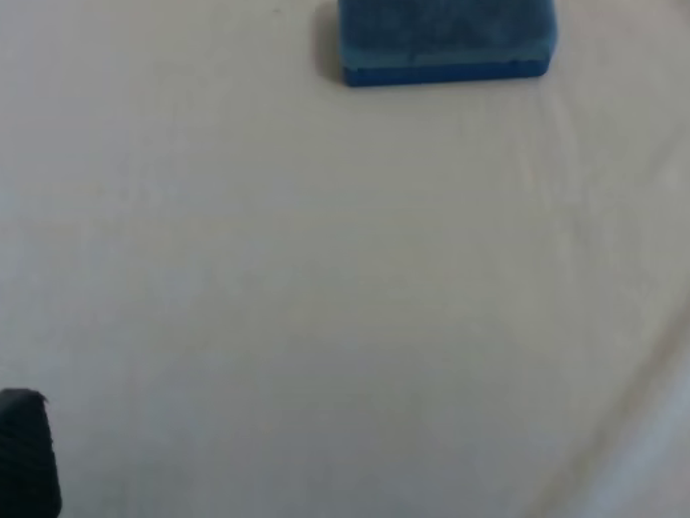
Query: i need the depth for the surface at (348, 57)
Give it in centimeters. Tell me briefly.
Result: The range from the camera to the surface at (348, 57) is 42.5 cm.
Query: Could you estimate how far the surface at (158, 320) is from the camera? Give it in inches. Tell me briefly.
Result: Along the camera's viewing axis, the surface at (158, 320) is 15.4 in out.
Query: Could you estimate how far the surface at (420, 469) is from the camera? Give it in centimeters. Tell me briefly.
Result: Looking through the camera, the surface at (420, 469) is about 35.2 cm away.
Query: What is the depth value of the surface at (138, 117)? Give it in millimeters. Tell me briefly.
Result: The estimated depth of the surface at (138, 117) from the camera is 443 mm.
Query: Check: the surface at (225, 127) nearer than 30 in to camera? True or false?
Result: true
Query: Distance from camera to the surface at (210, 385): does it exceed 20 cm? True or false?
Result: true
